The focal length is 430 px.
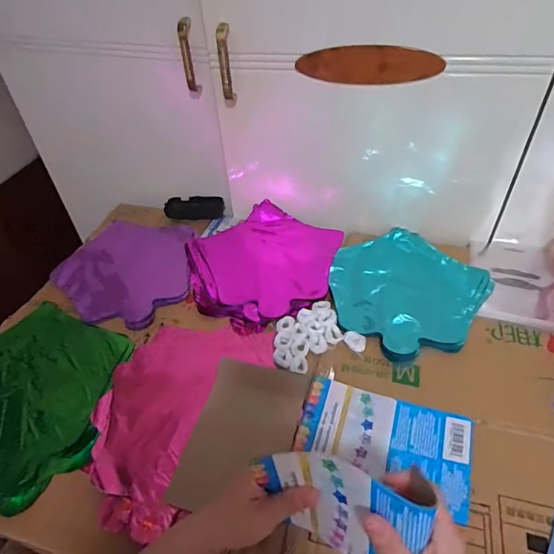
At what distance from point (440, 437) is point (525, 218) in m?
0.40

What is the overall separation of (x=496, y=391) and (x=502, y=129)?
14.30 inches

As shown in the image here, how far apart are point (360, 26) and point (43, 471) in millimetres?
706

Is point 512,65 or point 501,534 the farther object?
point 512,65

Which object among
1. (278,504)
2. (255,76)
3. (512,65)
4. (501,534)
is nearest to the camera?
(278,504)

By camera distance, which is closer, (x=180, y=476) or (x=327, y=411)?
(x=180, y=476)

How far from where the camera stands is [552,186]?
0.65m

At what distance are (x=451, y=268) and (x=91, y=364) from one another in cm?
54.5

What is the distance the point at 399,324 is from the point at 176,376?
12.18 inches

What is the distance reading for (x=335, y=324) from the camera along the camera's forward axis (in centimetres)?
60.8

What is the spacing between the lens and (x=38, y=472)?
476 mm

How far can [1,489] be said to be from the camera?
46.2cm

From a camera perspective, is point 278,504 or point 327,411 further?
point 327,411

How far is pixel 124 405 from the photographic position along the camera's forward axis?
52.9 centimetres

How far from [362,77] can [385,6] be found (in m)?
0.10

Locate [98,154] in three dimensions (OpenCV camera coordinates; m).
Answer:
(-0.451, -0.310, 1.075)

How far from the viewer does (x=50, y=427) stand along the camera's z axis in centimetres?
51.1

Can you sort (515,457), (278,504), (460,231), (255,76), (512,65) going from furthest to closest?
(460,231) → (255,76) → (512,65) → (515,457) → (278,504)

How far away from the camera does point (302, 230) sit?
0.77 meters

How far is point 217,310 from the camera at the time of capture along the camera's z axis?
0.64m

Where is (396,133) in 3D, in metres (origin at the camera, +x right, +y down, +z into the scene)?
(0.178, -0.213, 0.643)

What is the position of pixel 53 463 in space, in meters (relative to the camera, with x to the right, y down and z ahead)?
(-0.257, 0.214, 0.484)

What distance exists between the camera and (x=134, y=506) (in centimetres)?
44.1
